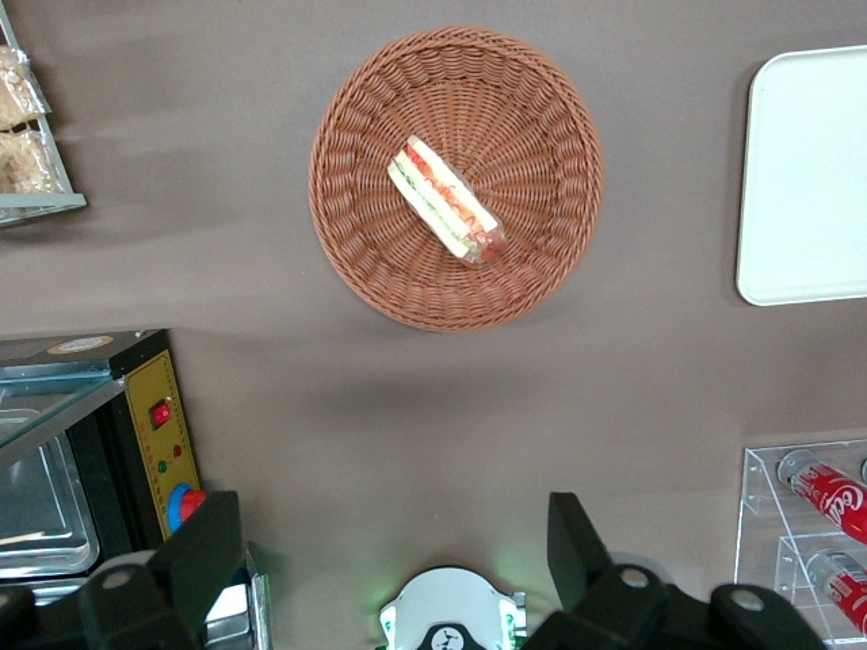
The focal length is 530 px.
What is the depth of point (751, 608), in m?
0.093
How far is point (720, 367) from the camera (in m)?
0.633
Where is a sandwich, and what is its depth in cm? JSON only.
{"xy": [447, 202], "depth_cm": 48.4}
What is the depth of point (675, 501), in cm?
68.4
